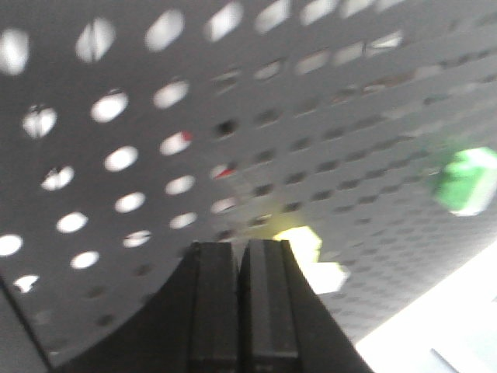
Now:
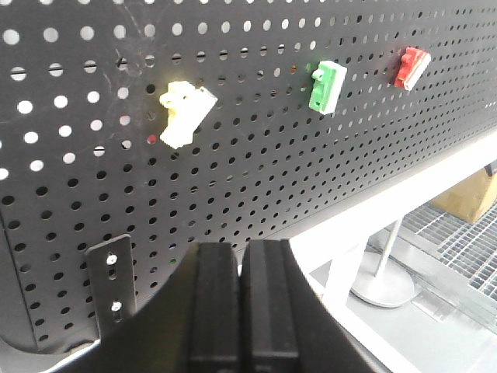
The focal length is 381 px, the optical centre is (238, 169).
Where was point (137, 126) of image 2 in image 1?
hidden
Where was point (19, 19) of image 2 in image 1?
[97, 235]
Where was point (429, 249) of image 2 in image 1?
out of view
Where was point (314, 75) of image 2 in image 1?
[452, 171]
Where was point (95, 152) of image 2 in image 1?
hidden
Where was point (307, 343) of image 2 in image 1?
on the gripper
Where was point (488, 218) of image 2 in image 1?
out of view
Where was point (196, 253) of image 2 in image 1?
on the gripper
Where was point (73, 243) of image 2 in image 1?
out of view
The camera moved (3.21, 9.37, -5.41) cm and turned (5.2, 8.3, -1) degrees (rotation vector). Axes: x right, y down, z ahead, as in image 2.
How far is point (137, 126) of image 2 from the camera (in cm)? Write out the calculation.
Same point in image 1: hidden, so can't triangulate
Depth by eye ≈ 22.2 cm
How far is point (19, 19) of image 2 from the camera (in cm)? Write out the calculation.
Same point in image 1: (97, 235)
Lens distortion: small
Without the rotation = (97, 235) rotated by (-5.2, -8.3, 1) degrees = (25, 274)
Parallax in y = 274 - 19 = 255 px
Pixels from centre = 274 - 169 = 105 px
Depth = (focal length * move down - pixels from centre * move ahead) / parallax = (381 * 9.37 - 105 * (-5.41)) / 255 = (3569.97 - (-568.05)) / 255 = 4138.02 / 255 = 16.2 cm
